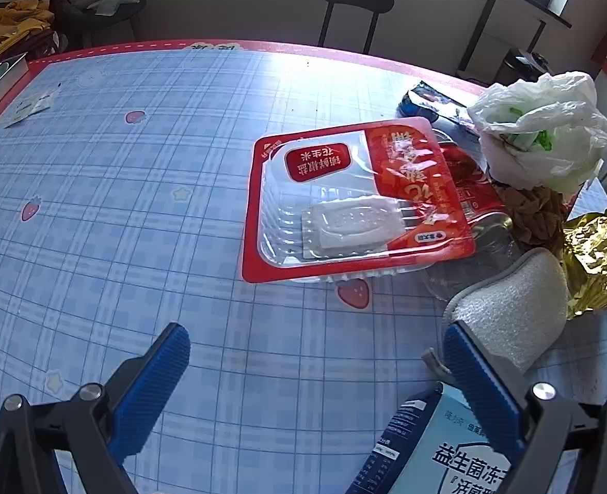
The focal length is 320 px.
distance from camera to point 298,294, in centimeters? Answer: 23 centimeters.
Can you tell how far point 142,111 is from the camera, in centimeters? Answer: 32 centimeters.
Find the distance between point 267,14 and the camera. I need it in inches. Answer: 38 inches.
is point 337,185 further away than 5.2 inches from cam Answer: Yes.
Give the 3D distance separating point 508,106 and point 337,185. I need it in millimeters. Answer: 185 millimeters.
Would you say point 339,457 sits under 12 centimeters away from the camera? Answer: No.
